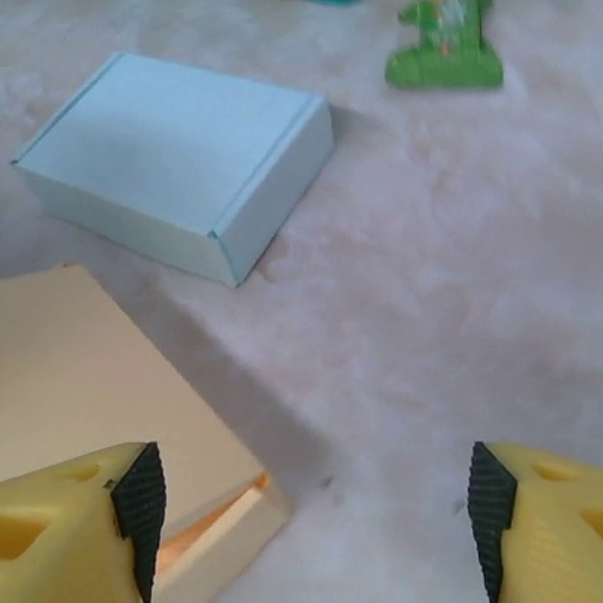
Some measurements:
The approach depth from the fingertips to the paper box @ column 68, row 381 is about 4.1 inches.
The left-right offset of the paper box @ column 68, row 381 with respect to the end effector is 3.5 inches left.
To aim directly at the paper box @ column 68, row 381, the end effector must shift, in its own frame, down.
